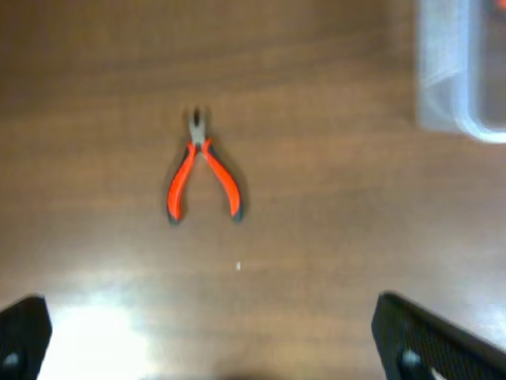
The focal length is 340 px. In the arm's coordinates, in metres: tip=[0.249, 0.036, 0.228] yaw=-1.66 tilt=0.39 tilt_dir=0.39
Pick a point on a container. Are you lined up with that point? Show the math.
Container: at (483, 82)
Where the gripper would land: (260, 199)
Offset right in the image ≈ 0.183 m
Offset up in the image ≈ 0.106 m
Image right, in the arm's axes = (cos(yaw), sin(yaw)) = (cos(-1.66), sin(-1.66)) = (-0.089, -0.996)
Image up, in the arm's axes = (-sin(yaw), cos(yaw)) = (0.996, -0.089)
Move = offset right × image right + offset up × image up = 0.183 × (-0.089, -0.996) + 0.106 × (0.996, -0.089) = (0.089, -0.192) m
New position = tip + move = (0.249, 0.036) + (0.089, -0.192) = (0.338, -0.156) m
Distance to move = √(0.089² + (-0.192)²) = 0.212 m
Lined up (within 0.02 m)? 0.212 ≥ 0.02, so no
